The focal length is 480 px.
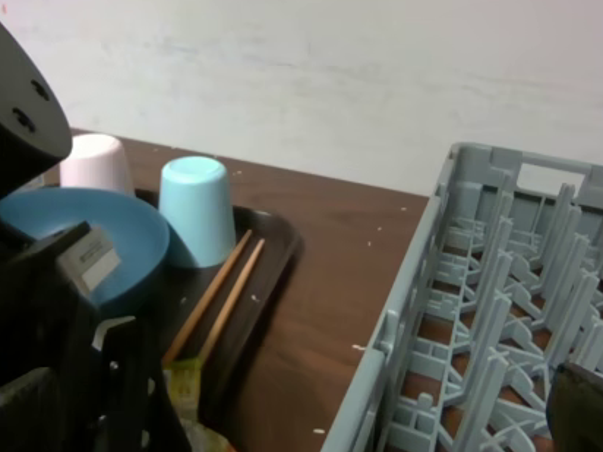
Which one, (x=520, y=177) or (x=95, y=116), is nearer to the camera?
(x=520, y=177)

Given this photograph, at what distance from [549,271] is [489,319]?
15.0 centimetres

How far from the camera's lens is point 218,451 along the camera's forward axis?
10.33 inches

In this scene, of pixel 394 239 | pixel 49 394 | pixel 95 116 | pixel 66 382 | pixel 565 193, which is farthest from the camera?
pixel 95 116

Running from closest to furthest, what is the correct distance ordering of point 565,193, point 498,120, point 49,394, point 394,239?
1. point 49,394
2. point 565,193
3. point 394,239
4. point 498,120

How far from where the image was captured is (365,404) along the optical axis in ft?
0.619

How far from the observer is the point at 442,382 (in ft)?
1.051

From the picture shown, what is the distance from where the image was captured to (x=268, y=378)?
0.325m

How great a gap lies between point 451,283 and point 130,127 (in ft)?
1.766

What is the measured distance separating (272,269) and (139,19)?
1.415ft

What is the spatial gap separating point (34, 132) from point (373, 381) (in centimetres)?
15.6

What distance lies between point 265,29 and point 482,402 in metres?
0.506

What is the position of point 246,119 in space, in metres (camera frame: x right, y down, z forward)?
(-0.075, -0.147, 0.657)

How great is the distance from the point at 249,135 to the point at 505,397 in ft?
1.570

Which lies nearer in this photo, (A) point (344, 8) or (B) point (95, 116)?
(A) point (344, 8)

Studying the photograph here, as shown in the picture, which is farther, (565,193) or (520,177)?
(520,177)

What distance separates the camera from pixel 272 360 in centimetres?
34.1

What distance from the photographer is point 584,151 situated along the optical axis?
53.2 centimetres

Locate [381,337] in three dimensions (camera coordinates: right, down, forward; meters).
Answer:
(0.039, 0.054, 0.228)

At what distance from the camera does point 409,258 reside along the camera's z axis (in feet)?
0.934

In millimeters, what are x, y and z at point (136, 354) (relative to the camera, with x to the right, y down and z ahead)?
(-63, 50, 182)

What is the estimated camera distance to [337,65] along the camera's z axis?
584 millimetres

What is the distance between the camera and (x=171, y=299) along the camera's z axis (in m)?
0.392
